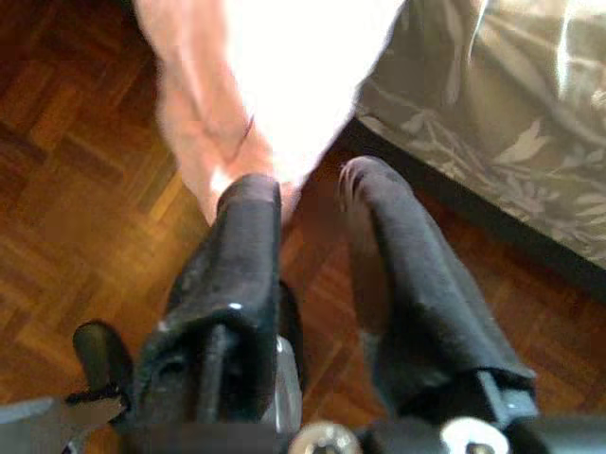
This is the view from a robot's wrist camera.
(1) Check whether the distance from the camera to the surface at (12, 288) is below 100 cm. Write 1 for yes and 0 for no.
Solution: 1
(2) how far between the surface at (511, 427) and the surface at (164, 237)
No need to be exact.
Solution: ~67 cm
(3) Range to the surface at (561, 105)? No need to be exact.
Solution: ~30 cm
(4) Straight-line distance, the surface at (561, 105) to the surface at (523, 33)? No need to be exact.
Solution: ~7 cm
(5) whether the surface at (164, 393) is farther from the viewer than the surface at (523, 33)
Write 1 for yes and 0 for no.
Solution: 0
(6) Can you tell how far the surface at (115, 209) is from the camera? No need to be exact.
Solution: ~68 cm
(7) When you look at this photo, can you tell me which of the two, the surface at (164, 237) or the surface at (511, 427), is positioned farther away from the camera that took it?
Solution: the surface at (164, 237)
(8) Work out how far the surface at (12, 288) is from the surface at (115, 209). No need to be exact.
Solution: ~23 cm
